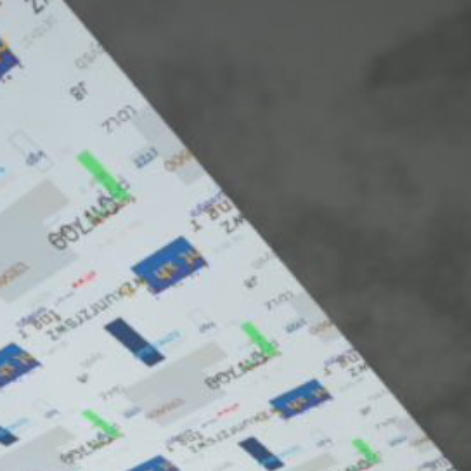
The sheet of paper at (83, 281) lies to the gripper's left.
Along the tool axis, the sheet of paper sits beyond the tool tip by seventy-four millimetres.
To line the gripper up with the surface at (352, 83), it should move thirty-one millimetres right and twenty-three millimetres up.
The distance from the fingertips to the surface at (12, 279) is one hundred twenty-two millimetres.
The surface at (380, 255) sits ninety-five millimetres from the gripper's fingertips.
